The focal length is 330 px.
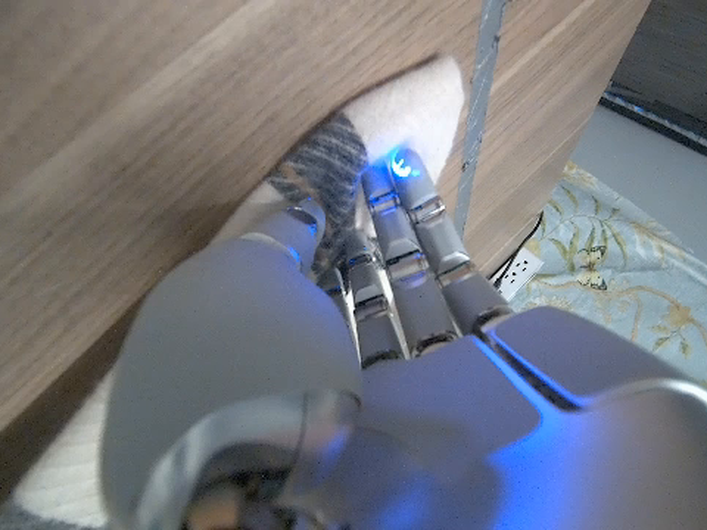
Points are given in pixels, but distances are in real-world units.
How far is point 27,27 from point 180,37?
0.088 feet

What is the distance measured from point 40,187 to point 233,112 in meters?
0.049

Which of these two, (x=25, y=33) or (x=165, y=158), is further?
(x=165, y=158)

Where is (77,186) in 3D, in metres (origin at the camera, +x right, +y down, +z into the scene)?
(-0.068, -0.018, 0.079)

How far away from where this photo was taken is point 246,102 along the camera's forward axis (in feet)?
0.308

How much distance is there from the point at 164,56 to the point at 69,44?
1.7 cm

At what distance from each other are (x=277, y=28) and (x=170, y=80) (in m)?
0.031

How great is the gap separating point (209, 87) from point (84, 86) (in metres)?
0.027

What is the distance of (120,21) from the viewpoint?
0.068 metres

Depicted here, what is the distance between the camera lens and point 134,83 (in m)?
0.075

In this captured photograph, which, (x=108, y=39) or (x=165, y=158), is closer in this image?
(x=108, y=39)

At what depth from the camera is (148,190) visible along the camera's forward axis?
0.090 m

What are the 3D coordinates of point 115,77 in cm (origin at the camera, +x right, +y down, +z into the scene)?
(-5.3, -3.8, 7.2)

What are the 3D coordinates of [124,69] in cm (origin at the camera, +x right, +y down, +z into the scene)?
(-5.1, -4.0, 7.2)

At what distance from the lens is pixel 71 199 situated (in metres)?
0.080

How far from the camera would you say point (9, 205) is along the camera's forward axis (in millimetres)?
73

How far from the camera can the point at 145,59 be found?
74mm

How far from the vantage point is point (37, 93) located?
2.59 inches

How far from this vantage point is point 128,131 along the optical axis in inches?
3.13
